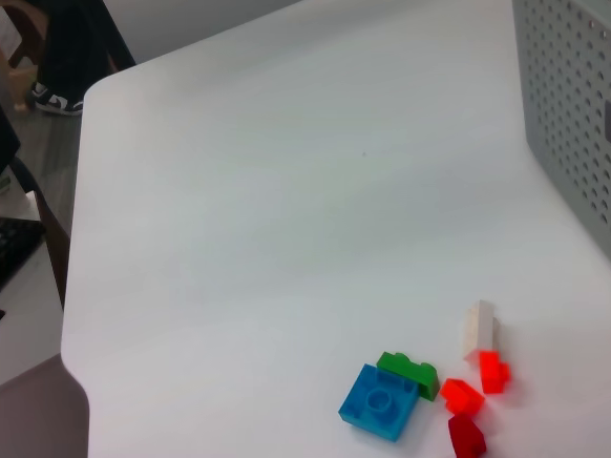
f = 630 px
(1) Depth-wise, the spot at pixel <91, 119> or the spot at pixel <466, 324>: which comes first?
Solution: The spot at pixel <466, 324> is closest.
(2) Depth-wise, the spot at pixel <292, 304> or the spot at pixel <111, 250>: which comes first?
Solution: The spot at pixel <292, 304> is closest.
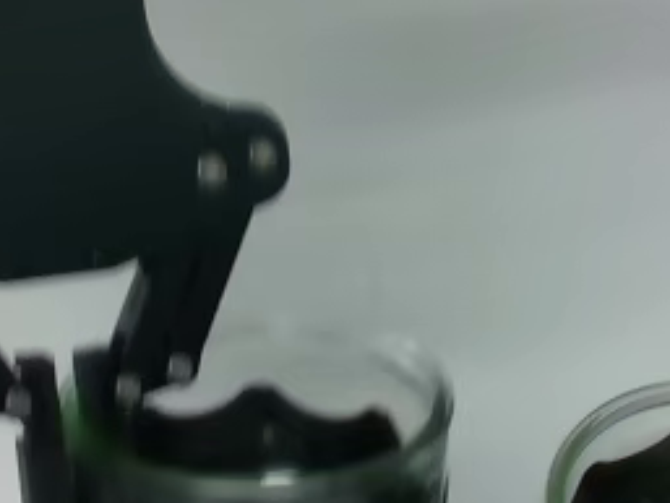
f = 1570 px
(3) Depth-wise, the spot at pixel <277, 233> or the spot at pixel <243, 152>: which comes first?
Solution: The spot at pixel <243, 152> is closest.
